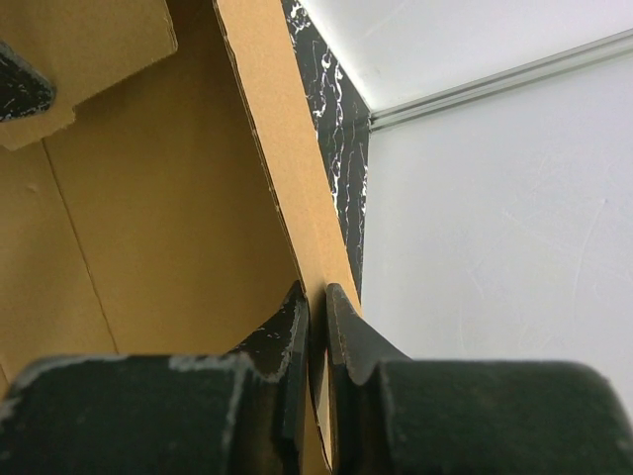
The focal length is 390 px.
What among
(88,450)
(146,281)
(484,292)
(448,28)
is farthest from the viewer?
(448,28)

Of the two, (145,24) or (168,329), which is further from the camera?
(168,329)

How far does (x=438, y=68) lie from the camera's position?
0.681 metres

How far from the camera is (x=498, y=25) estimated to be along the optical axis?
594mm

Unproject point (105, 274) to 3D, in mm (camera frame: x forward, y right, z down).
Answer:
(213, -119, 18)

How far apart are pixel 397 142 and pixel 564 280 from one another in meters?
0.388

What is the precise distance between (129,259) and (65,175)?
0.188 feet

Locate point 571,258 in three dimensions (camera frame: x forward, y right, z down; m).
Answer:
(0.521, 0.341, 0.023)

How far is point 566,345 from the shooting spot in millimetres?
485

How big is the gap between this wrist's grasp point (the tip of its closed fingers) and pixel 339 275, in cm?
1.2

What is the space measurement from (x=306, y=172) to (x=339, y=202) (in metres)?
0.432

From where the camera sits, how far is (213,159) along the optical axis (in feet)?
0.560

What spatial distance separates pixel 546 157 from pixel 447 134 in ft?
0.572

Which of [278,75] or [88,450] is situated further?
[278,75]

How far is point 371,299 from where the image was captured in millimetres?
611

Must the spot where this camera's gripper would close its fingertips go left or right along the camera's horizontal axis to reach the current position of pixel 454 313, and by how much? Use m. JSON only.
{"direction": "right", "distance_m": 0.200}

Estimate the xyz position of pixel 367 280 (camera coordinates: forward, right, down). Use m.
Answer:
(0.613, 0.074, 0.061)

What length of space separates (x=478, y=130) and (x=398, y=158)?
5.82 inches

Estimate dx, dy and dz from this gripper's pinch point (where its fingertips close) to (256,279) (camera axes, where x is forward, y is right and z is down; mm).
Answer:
(29, -28, -2)

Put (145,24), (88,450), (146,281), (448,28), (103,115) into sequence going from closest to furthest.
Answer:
(88,450)
(145,24)
(103,115)
(146,281)
(448,28)

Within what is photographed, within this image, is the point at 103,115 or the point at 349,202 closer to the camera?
the point at 103,115

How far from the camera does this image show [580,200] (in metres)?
0.545

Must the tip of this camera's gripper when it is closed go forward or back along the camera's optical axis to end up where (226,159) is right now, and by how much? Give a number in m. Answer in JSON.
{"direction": "forward", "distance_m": 0.020}

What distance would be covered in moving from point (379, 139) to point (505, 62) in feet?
0.835

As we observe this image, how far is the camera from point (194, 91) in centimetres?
16.4

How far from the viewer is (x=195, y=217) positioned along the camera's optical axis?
0.182 meters

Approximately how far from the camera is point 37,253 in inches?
8.61
